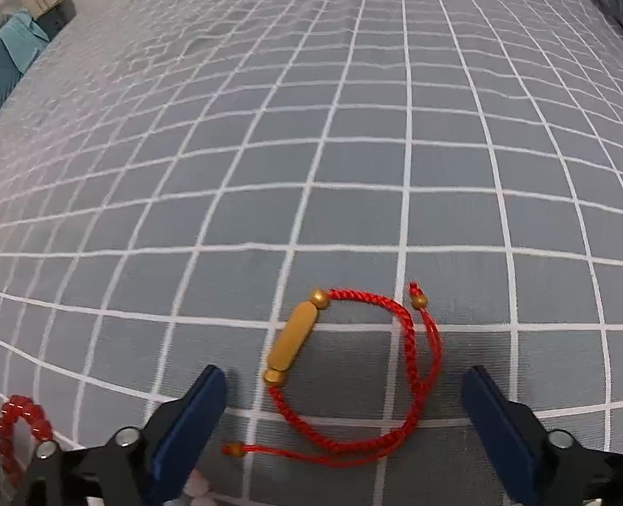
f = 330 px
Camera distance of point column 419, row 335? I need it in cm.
11.7 cm.

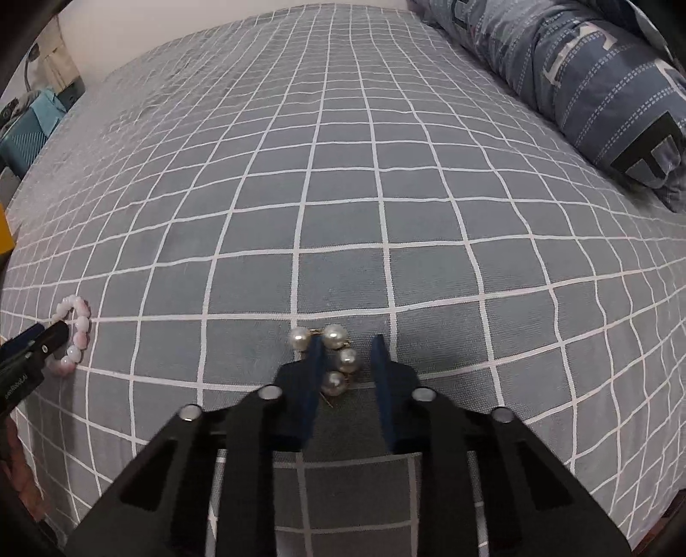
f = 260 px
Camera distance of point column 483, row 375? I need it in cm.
11.1 cm.

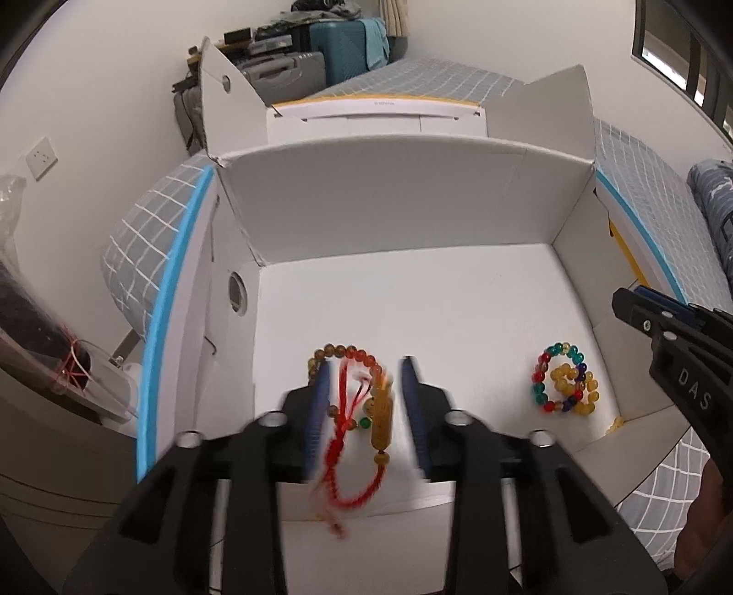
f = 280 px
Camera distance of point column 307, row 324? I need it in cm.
22.6 cm.

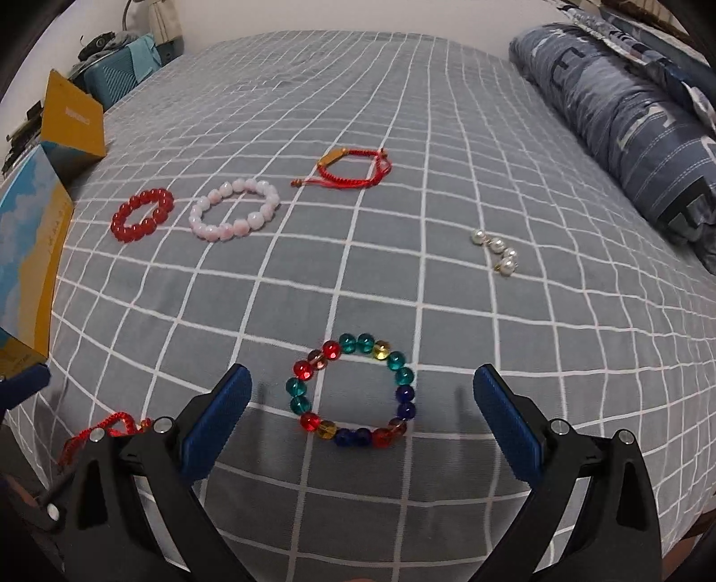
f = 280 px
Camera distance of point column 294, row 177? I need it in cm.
22.0 cm.

